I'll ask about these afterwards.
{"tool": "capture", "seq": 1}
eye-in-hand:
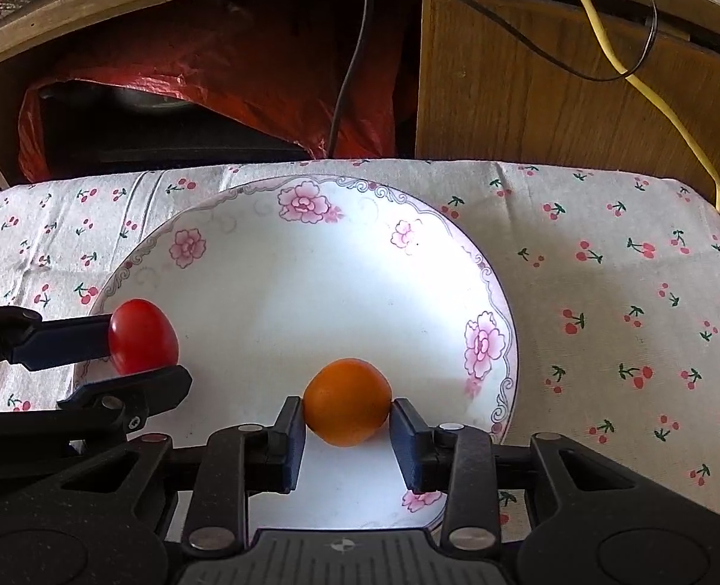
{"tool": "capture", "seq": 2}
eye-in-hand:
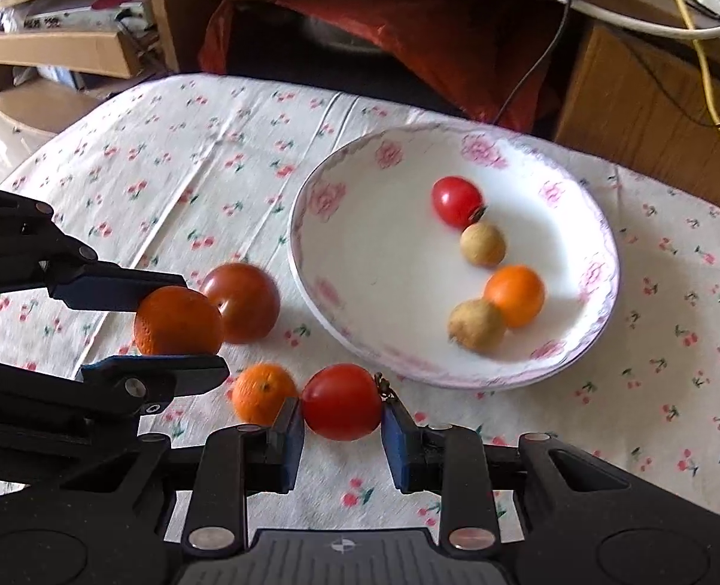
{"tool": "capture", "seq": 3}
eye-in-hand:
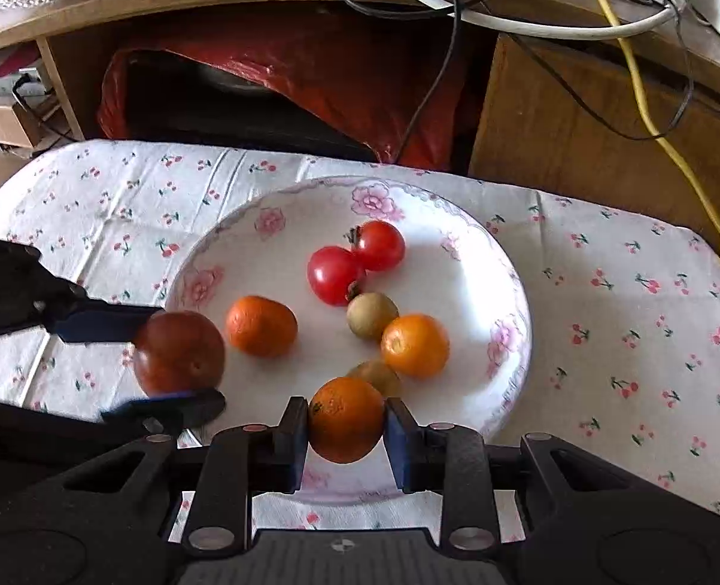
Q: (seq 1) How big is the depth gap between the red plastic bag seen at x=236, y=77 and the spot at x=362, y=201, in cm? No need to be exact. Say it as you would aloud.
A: eight centimetres
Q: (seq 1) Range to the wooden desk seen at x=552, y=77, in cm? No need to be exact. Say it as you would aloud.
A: twenty-one centimetres
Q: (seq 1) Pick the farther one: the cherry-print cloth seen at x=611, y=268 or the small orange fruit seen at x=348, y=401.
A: the cherry-print cloth
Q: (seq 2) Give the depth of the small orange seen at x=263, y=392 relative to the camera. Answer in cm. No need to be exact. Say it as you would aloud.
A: nineteen centimetres
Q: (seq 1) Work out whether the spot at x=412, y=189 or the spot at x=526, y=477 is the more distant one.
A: the spot at x=412, y=189
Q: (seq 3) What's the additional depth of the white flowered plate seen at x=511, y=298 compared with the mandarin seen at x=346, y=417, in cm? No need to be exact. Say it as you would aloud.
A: eight centimetres
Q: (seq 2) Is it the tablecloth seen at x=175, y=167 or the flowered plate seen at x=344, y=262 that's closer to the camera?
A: the flowered plate
